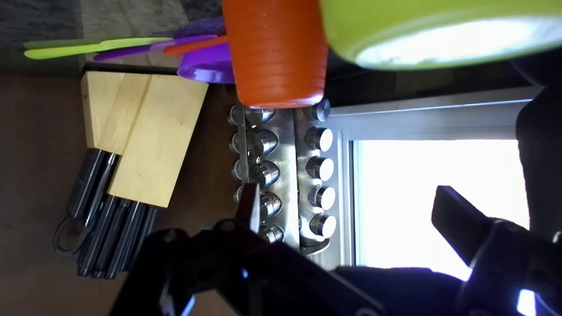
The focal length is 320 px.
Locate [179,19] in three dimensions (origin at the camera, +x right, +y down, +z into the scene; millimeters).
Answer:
(-92, -125, 286)

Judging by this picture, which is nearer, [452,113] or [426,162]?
[452,113]

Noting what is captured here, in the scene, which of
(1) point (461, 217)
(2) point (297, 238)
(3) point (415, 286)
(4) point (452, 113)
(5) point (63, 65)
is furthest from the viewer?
(2) point (297, 238)

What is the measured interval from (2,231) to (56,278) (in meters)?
0.115

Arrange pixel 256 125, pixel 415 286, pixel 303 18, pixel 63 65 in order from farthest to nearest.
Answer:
1. pixel 256 125
2. pixel 63 65
3. pixel 303 18
4. pixel 415 286

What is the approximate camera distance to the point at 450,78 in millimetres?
479

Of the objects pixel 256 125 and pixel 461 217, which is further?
pixel 256 125

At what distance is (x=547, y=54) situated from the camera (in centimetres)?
32.6

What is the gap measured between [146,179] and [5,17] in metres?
0.291

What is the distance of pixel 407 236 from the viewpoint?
0.703 metres

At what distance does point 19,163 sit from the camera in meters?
0.519

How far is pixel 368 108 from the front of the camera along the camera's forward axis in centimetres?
60.8

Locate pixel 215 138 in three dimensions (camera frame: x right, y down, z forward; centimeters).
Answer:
(-14.8, -4.5, 70.5)

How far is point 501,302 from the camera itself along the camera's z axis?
0.241ft

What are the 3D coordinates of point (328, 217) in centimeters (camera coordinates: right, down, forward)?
(9.1, 11.7, 65.3)

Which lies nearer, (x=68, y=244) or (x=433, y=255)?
(x=68, y=244)

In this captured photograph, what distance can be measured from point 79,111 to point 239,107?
283 mm

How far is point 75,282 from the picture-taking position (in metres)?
0.570

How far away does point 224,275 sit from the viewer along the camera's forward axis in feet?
0.384

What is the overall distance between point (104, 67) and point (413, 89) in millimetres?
484

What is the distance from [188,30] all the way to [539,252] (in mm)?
321

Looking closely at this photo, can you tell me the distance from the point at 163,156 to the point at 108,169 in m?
0.081

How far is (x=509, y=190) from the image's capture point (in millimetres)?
533
